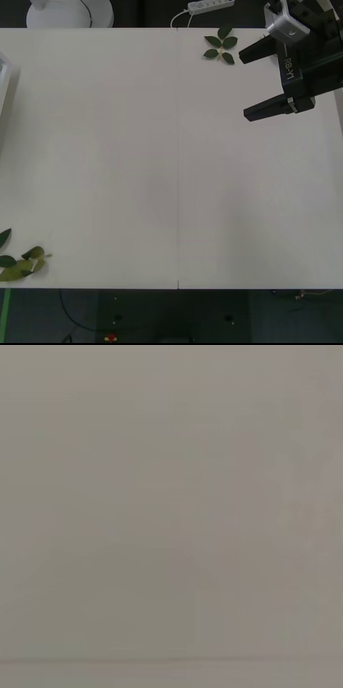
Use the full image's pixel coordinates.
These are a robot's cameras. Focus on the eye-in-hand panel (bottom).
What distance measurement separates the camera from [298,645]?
0.43m

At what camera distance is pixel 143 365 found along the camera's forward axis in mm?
533

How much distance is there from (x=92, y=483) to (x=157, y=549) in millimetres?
73

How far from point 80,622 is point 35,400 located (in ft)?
0.61

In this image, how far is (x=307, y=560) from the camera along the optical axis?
44.9 centimetres

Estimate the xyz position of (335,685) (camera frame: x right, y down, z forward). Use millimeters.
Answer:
(102, 104, 414)

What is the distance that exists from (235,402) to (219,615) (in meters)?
0.17

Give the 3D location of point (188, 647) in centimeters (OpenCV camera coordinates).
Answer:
(1.2, 8.3, 43.5)

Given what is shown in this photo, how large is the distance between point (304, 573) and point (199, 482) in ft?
0.33

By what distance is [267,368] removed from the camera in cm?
51.8

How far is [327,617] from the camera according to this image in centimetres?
43.2

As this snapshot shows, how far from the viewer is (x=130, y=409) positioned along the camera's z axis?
51.6 centimetres

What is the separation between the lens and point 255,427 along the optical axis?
497 mm

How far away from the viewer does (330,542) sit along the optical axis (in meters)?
0.45

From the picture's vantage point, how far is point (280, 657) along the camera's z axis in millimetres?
425

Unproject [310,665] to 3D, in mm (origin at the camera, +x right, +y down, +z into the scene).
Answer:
(88, 93, 420)

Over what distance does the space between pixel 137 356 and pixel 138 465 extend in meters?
0.10
